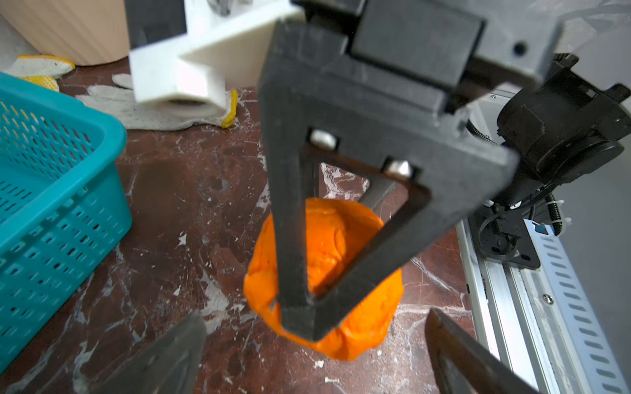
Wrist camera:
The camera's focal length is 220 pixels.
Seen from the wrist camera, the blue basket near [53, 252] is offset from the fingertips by 18.4 centimeters left.
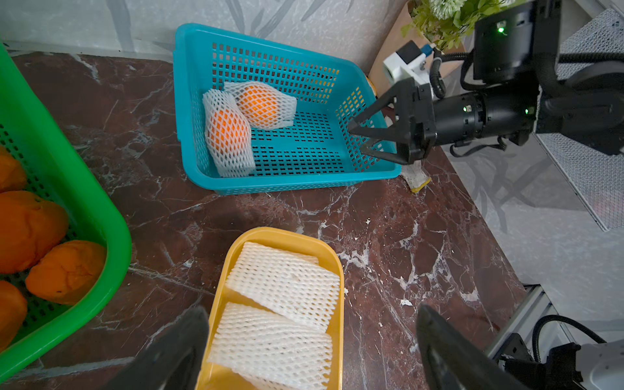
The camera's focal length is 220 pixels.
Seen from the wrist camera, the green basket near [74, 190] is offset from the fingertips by 22.4 centimeters left.
